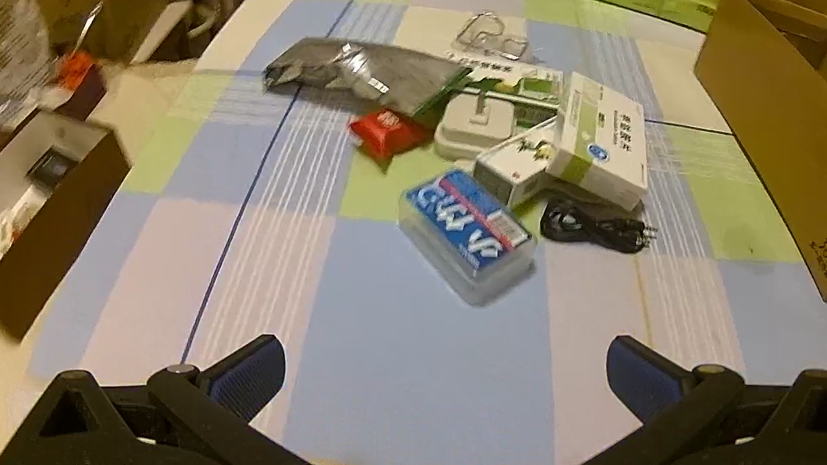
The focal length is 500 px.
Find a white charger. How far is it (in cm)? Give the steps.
Position in the image: (475, 125)
Endpoints: (439, 123), (509, 136)
Size in pixels = √((509 - 439)² + (136 - 123)²) = 71 px
True size ≈ 5.6 cm
Depth = focal length × true size / size in pixels = 500 × 5.6 / 71 = 39.4 cm
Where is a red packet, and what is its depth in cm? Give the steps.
Position in the image: (386, 131)
Endpoints: (361, 147), (411, 119)
Size in pixels = √((411 - 361)² + (147 - 119)²) = 57 px
True size ≈ 4.7 cm
Depth = focal length × true size / size in pixels = 500 × 4.7 / 57 = 41.2 cm
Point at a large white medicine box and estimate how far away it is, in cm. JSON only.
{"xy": [601, 145], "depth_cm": 34.7}
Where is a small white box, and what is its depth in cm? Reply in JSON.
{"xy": [510, 174], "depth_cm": 33.8}
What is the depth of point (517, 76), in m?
0.44
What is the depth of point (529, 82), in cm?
43.4
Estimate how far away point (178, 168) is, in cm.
36.5
